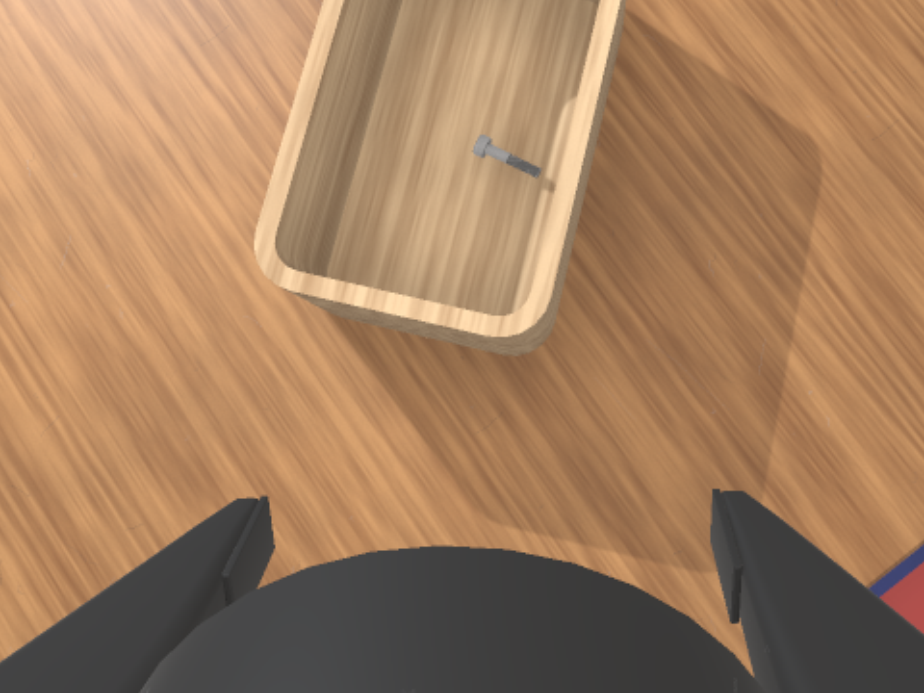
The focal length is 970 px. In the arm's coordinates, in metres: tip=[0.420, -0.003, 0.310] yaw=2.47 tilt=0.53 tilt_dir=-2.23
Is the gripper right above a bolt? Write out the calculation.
Bolt: at (505, 156)
Going straight down, the gripper lands at: (538, 472)
Gap right in the picture ≈ -0.013 m
Gap up in the picture ≈ 0.134 m
Picture right, in the arm's axes = (cos(yaw), sin(yaw)) = (cos(2.47), sin(2.47)) = (-0.783, 0.622)
Picture up, in the arm's axes = (-sin(yaw), cos(yaw)) = (-0.622, -0.783)
Move = gap right × picture right + gap up × picture up = -0.013 × (-0.783, 0.622) + 0.134 × (-0.622, -0.783) = (-0.073, -0.113) m
Goal = tip + move = (0.420, -0.003) + (-0.073, -0.113) = (0.347, -0.116) m
Length of the move = √((-0.073)² + (-0.113)²) = 0.135 m
Lined up (within 0.02 m)? 0.135 ≥ 0.02, so no
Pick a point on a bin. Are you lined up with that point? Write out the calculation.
Bin: at (437, 72)
Going straight down, the gripper lands at: (538, 472)
Gap right in the picture ≈ -0.043 m
Gap up in the picture ≈ 0.176 m
Picture right, in the arm's axes = (cos(yaw), sin(yaw)) = (cos(2.47), sin(2.47)) = (-0.783, 0.622)
Picture up, in the arm's axes = (-sin(yaw), cos(yaw)) = (-0.622, -0.783)
Move = gap right × picture right + gap up × picture up = -0.043 × (-0.783, 0.622) + 0.176 × (-0.622, -0.783) = (-0.076, -0.165) m
Goal = tip + move = (0.420, -0.003) + (-0.076, -0.165) = (0.344, -0.168) m
Length of the move = √((-0.076)² + (-0.165)²) = 0.182 m
Lined up (within 0.02 m)? 0.182 ≥ 0.02, so no
